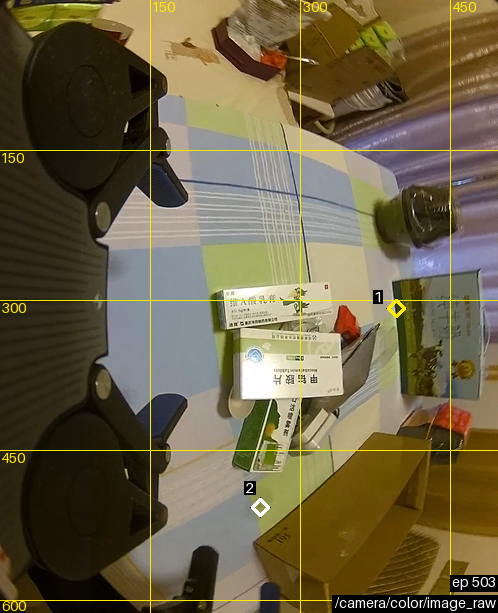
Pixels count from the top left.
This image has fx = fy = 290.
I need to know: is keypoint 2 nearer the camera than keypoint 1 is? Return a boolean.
true
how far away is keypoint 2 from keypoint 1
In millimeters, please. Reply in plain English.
Roughly 480 mm.
